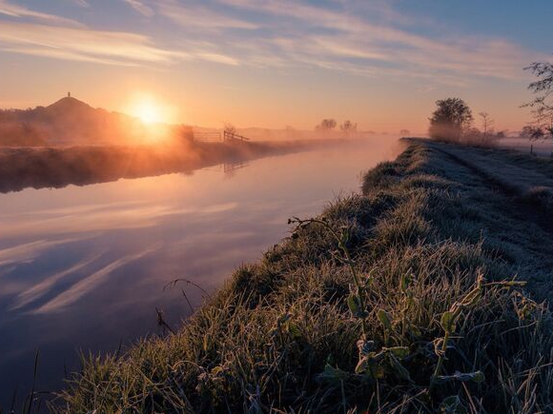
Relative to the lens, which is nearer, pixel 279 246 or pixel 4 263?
pixel 279 246

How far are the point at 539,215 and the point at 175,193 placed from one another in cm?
1419

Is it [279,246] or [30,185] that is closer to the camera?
[279,246]

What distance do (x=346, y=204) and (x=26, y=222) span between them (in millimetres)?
10185

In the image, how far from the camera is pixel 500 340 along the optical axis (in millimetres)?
2547

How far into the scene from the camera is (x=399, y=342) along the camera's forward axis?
2344 millimetres

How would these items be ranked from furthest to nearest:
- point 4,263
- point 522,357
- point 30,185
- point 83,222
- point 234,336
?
point 30,185
point 83,222
point 4,263
point 234,336
point 522,357

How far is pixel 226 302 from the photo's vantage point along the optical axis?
4281 millimetres

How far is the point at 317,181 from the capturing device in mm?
24379

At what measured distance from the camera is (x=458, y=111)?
6643 centimetres

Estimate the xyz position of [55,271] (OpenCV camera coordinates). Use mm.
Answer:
(-4827, 1418, 7606)

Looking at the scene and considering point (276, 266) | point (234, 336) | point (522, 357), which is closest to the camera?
point (522, 357)

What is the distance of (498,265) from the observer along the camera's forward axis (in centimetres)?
435

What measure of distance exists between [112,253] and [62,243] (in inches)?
71.2

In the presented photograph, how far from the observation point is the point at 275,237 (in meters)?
10.6

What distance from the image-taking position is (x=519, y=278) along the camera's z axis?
167 inches

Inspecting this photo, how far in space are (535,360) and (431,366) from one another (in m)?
0.66

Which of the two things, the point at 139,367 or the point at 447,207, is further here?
the point at 447,207

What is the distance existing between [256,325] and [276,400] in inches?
29.0

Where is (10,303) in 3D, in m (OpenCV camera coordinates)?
(-4.79, 1.73, 6.19)

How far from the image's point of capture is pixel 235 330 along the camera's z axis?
3.07m

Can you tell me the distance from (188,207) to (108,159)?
47.9 ft

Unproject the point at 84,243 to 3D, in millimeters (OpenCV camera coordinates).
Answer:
(-5227, 986, 9521)
